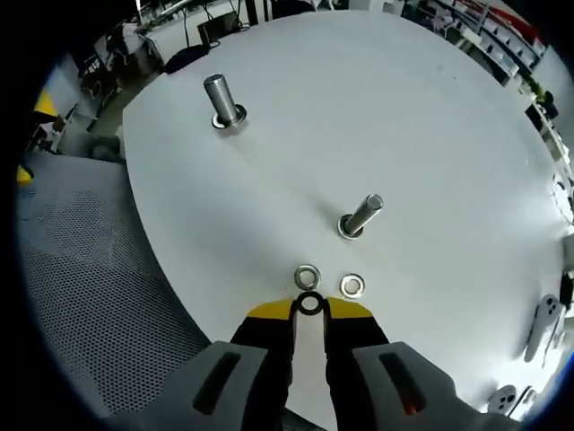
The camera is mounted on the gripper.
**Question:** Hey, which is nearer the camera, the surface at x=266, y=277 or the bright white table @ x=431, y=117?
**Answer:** It looks like the surface at x=266, y=277 is nearer.

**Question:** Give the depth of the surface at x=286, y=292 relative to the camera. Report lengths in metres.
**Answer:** 0.13m or so.

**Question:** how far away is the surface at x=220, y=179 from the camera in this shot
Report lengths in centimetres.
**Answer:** Roughly 16cm.

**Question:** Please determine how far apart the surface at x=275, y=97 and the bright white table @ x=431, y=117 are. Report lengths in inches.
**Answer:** That's roughly 8in.

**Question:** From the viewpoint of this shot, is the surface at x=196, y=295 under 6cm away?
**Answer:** No.

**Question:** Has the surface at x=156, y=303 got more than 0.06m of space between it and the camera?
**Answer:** Yes.

